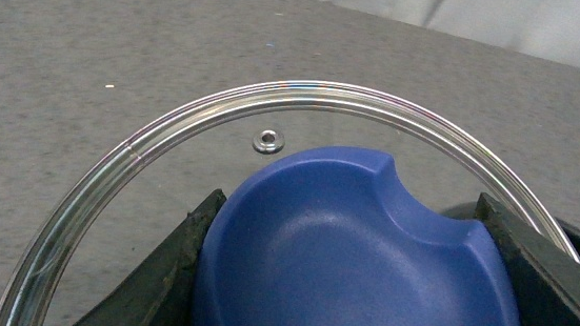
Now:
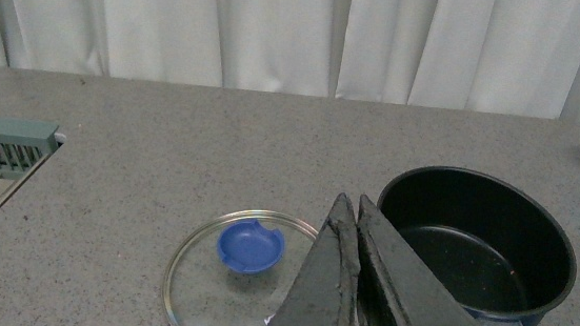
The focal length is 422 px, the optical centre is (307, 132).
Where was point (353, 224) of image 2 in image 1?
on the gripper
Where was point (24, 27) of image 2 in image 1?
out of view
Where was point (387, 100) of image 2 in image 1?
[398, 16]
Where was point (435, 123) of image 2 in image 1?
[463, 66]
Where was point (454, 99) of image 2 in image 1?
[497, 31]
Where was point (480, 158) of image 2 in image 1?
[525, 137]
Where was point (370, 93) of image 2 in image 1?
[374, 1]
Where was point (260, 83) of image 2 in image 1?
out of view
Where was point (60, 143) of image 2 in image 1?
out of view
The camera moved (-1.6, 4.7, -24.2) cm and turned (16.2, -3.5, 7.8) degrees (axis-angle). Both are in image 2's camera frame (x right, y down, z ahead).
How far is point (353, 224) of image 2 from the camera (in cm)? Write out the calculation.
In image 1: it moves with the camera, so can't triangulate
Depth by eye ≈ 8.6 cm
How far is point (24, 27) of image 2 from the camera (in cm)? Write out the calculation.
In image 1: out of view, so can't triangulate
Depth by eye ≈ 69.5 cm
